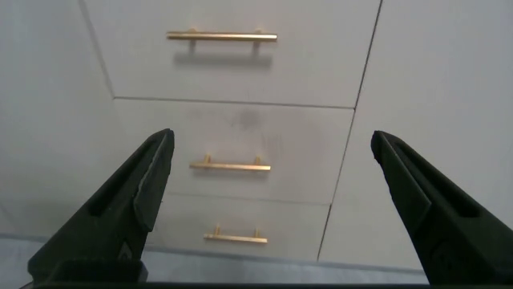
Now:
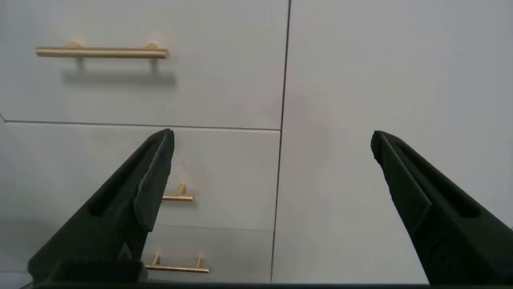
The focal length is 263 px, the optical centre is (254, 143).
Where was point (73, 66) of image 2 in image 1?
[186, 48]
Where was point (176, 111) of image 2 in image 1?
[266, 89]
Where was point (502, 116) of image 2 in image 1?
out of view
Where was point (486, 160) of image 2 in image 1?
out of view
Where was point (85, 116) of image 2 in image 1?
[185, 94]
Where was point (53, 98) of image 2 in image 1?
[162, 77]
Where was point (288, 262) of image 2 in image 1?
[337, 237]
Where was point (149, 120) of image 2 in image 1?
[240, 97]
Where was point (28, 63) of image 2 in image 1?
[150, 46]
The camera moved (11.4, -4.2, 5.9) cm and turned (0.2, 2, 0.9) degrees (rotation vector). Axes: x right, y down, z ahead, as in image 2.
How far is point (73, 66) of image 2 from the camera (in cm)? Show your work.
Match in image 1: (186, 48)
Lens distortion: small
With the camera's turn undone = (186, 48) rotated by (-0.2, -2, -0.9) degrees = (175, 49)
Disparity in x = 175 - 73 = 102 px
Pixels from centre = 175 - 254 = -79 px
Depth = (focal length * move right - pixels from centre * move ahead) / disparity = (263 * 11.4 - (-79) * 5.9) / 102 = (2998.2 - (-466.1)) / 102 = 3464.3 / 102 = 34.0 cm
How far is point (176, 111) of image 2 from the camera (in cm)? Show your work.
Match in image 1: (266, 89)
Lens distortion: small
With the camera's turn undone = (266, 89) rotated by (-0.2, -2, -0.9) degrees = (256, 90)
Disparity in x = 256 - 176 = 80 px
Pixels from centre = 256 - 254 = 2 px
Depth = (focal length * move right - pixels from centre * move ahead) / disparity = (263 * 11.4 - 2 * 5.9) / 80 = (2998.2 - 11.8) / 80 = 2986.4 / 80 = 37.3 cm
